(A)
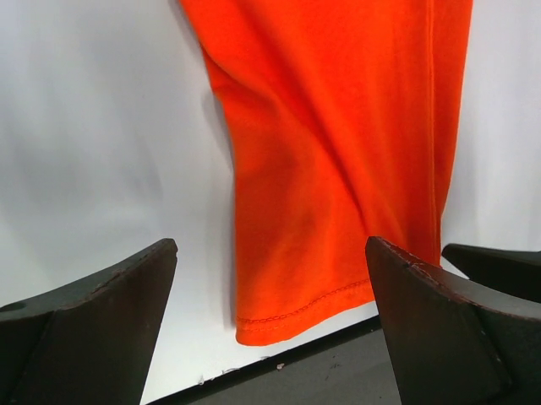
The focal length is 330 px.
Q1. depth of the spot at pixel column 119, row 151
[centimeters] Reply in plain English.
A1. Looking through the camera, the spot at pixel column 119, row 151 is about 15.4cm away.

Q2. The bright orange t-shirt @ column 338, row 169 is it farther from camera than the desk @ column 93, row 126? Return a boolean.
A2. True

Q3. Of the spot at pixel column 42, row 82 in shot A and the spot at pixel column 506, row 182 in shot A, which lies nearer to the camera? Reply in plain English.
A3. Of the two, the spot at pixel column 42, row 82 in shot A and the spot at pixel column 506, row 182 in shot A, the one nearest the camera is the spot at pixel column 42, row 82 in shot A.

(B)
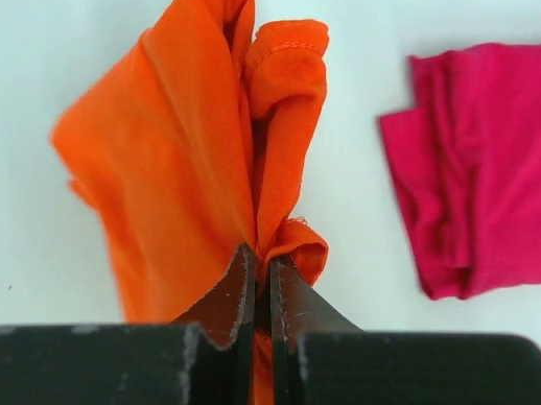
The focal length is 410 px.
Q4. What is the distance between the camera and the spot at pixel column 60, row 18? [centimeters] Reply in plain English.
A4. The distance between the camera and the spot at pixel column 60, row 18 comes out to 30.3cm.

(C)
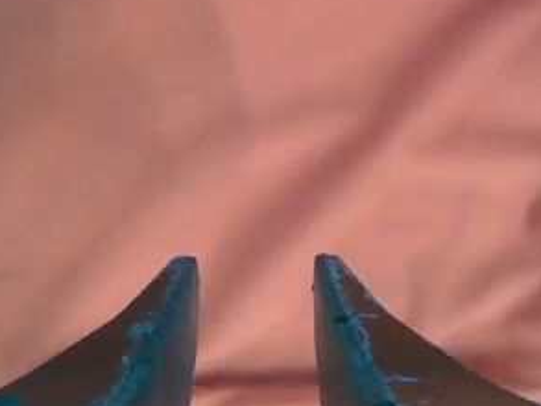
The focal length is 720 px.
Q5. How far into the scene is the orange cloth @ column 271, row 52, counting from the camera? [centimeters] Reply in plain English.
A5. The orange cloth @ column 271, row 52 has a depth from the camera of 19.2cm.

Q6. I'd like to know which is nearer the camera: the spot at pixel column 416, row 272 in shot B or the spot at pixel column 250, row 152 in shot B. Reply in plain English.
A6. Of the spot at pixel column 416, row 272 in shot B and the spot at pixel column 250, row 152 in shot B, the shallower in depth is the spot at pixel column 250, row 152 in shot B.

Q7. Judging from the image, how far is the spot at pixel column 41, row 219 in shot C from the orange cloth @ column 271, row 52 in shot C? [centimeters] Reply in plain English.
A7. The Euclidean distance from the spot at pixel column 41, row 219 in shot C to the orange cloth @ column 271, row 52 in shot C measures 7.7cm.

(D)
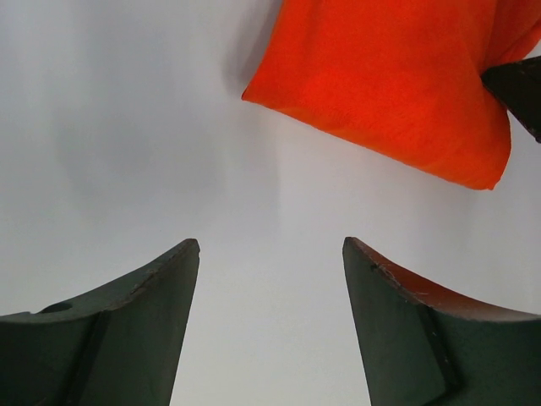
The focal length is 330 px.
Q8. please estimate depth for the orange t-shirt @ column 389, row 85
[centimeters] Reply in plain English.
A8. From the lens, the orange t-shirt @ column 389, row 85 is about 21.4cm away.

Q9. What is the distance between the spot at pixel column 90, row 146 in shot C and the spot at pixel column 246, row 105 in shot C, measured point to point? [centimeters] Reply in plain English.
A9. A string stretched from the spot at pixel column 90, row 146 in shot C to the spot at pixel column 246, row 105 in shot C would measure 4.3cm.

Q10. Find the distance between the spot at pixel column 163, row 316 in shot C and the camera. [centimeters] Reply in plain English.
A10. The z-distance from the camera to the spot at pixel column 163, row 316 in shot C is 10.7cm.

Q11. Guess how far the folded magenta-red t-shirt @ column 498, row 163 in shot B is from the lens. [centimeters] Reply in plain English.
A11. The estimated depth of the folded magenta-red t-shirt @ column 498, row 163 in shot B from the camera is 31.1cm.

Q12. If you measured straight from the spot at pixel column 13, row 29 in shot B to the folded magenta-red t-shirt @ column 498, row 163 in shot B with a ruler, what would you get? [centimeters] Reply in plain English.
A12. The segment joining the spot at pixel column 13, row 29 in shot B and the folded magenta-red t-shirt @ column 498, row 163 in shot B has a length of 37.6cm.

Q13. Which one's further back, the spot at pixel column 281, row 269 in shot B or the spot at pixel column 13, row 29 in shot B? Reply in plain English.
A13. Comparing the spot at pixel column 281, row 269 in shot B with the spot at pixel column 13, row 29 in shot B, the object at greater depth is the spot at pixel column 13, row 29 in shot B.

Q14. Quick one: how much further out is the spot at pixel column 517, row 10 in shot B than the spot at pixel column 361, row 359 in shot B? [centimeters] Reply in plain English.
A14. The spot at pixel column 517, row 10 in shot B is more remote from the camera than the spot at pixel column 361, row 359 in shot B by 33.2cm.

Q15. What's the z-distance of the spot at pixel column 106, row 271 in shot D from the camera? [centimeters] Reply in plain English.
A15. The scene depth at the spot at pixel column 106, row 271 in shot D is 21.3cm.

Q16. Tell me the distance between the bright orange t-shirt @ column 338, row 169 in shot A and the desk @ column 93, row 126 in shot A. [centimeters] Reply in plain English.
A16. Straight-line distance, the bright orange t-shirt @ column 338, row 169 in shot A to the desk @ column 93, row 126 in shot A: 12.6cm.

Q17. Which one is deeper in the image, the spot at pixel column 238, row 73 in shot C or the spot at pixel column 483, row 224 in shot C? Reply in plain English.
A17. Of the pair the spot at pixel column 483, row 224 in shot C and the spot at pixel column 238, row 73 in shot C, the one farther out is the spot at pixel column 483, row 224 in shot C.

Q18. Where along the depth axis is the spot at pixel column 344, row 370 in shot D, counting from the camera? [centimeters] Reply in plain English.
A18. The z-distance from the camera to the spot at pixel column 344, row 370 in shot D is 29.7cm.

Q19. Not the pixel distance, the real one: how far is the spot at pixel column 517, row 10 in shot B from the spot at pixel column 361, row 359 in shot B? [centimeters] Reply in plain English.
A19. Taking depth into account, the spot at pixel column 517, row 10 in shot B and the spot at pixel column 361, row 359 in shot B are 43.6cm apart.

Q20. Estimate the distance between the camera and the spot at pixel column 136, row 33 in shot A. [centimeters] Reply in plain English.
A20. The distance between the lens and the spot at pixel column 136, row 33 in shot A is 14.6cm.

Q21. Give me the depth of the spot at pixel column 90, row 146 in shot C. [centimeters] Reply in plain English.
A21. The spot at pixel column 90, row 146 in shot C sits 19.2cm from the camera.

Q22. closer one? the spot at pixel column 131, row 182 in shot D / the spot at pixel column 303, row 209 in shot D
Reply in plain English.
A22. Between the spot at pixel column 131, row 182 in shot D and the spot at pixel column 303, row 209 in shot D, the one that comes first in depth is the spot at pixel column 131, row 182 in shot D.

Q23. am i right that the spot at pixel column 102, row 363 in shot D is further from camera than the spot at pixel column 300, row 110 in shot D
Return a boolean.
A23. False

